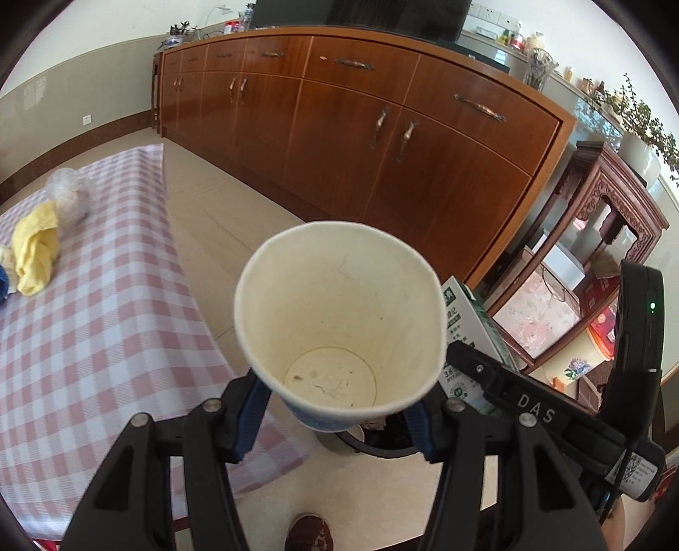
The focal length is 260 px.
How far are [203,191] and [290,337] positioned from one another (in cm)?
120.0

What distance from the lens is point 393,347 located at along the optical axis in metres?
0.104

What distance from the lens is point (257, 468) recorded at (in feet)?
0.361

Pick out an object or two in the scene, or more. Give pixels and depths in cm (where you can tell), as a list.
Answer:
- clear crumpled bag (70, 197)
- carved wooden stand (594, 254)
- long wooden cabinet (382, 140): 64.1 cm
- white paper cup (340, 314): 11.7 cm
- yellow cloth (36, 250)
- checkered table (85, 339)

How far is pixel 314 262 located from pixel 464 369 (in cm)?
11.9

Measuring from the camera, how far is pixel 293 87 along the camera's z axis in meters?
0.695

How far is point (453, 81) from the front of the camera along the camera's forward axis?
427 millimetres

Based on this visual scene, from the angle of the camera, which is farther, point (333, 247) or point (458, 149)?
point (458, 149)

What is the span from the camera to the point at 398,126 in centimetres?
58.8

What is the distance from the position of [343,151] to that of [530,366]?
970 millimetres

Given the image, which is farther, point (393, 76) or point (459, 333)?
point (393, 76)

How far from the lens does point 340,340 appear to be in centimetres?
12.8

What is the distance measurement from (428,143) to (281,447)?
704 millimetres

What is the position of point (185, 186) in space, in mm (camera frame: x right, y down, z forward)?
(-717, -499, 1052)

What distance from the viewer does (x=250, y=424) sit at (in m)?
0.079

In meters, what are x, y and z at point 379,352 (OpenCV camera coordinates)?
(0.022, 0.029, 0.114)

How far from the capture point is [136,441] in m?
0.051

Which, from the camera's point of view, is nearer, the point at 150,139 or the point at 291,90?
the point at 291,90
